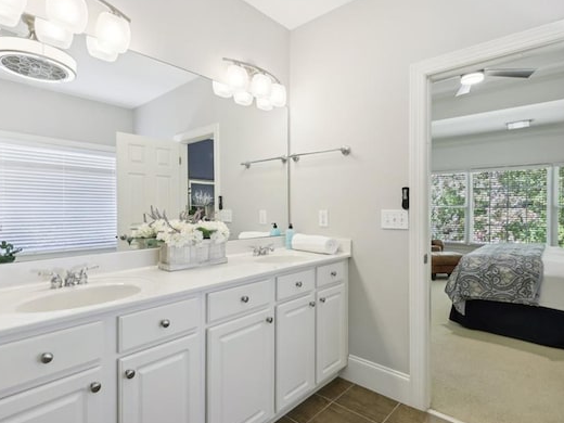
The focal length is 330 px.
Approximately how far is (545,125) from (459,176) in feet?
4.82

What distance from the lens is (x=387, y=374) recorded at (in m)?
2.16

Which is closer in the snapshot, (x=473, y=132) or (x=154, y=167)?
(x=154, y=167)

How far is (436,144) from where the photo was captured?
21.9 feet

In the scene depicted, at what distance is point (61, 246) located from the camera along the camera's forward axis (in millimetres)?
1488

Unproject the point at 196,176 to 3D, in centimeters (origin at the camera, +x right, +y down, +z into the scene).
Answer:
(-56, -23, 212)

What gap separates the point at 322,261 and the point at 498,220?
17.9 ft

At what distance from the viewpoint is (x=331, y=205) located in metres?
2.44

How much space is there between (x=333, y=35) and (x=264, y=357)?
87.6 inches

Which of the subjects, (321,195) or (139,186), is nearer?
(139,186)

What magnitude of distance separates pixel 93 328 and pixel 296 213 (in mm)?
1797

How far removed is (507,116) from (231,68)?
172 inches

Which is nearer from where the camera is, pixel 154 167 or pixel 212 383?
pixel 212 383

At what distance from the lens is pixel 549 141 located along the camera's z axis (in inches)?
220

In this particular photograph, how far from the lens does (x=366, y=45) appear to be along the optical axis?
7.45 feet

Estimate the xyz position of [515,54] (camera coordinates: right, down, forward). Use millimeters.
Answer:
(1209, -815, 1778)

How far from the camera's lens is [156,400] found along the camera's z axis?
1232 millimetres

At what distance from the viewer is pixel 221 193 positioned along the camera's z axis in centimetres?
226

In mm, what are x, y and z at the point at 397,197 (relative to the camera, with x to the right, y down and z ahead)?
(726, -87, 2124)

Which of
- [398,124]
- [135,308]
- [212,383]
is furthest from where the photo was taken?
[398,124]

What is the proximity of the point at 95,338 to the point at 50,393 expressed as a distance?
0.19 meters

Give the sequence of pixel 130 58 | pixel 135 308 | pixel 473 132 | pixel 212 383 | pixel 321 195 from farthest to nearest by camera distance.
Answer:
pixel 473 132 → pixel 321 195 → pixel 130 58 → pixel 212 383 → pixel 135 308

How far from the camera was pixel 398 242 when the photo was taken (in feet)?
6.98
